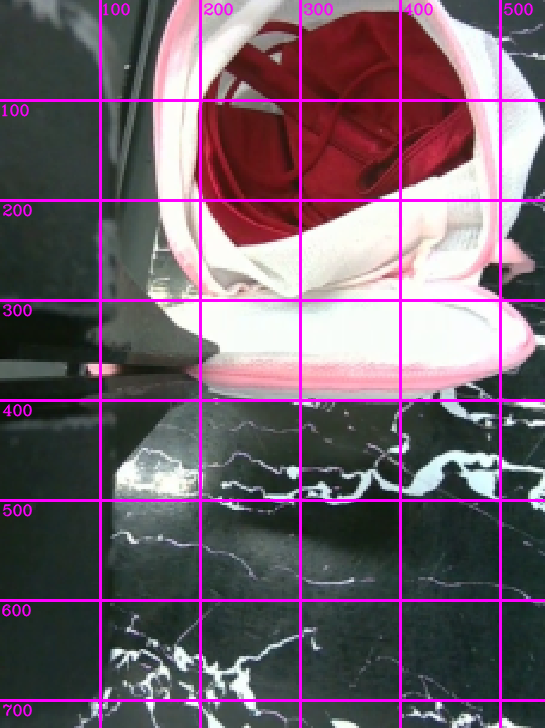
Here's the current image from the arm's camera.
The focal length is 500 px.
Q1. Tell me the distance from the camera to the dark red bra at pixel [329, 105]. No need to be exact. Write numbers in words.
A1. ten inches

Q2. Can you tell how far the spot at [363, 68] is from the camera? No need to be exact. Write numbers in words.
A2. nine inches

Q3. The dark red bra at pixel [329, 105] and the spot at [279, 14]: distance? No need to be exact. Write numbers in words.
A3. two inches

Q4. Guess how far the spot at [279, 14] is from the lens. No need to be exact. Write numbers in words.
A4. nine inches

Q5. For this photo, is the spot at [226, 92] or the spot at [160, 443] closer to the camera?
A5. the spot at [226, 92]

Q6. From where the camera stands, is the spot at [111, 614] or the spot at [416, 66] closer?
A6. the spot at [416, 66]

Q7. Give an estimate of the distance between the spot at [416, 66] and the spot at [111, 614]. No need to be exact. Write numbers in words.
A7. twelve inches

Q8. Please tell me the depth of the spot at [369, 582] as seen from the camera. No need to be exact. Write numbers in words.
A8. ten inches

